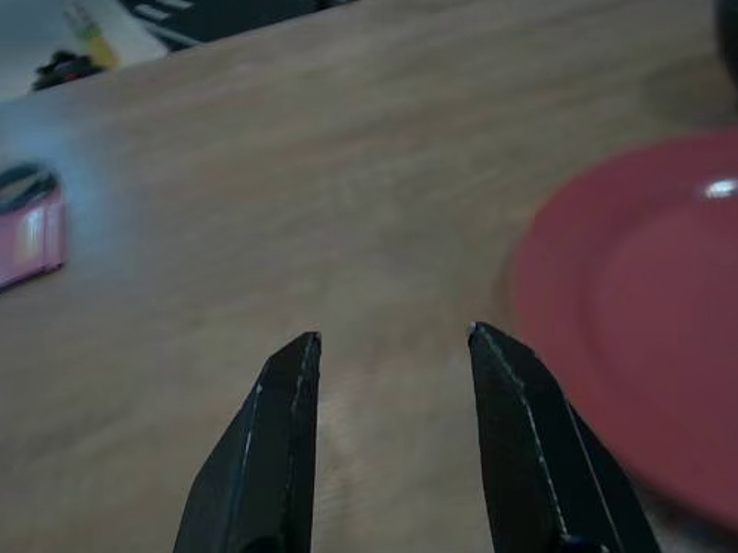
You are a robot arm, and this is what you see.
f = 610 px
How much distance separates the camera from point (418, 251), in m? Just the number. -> 0.279
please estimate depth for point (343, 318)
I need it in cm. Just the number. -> 25.6
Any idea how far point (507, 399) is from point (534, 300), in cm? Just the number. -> 14.8
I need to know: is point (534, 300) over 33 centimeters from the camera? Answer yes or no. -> No.
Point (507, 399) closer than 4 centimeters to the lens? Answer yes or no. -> No.
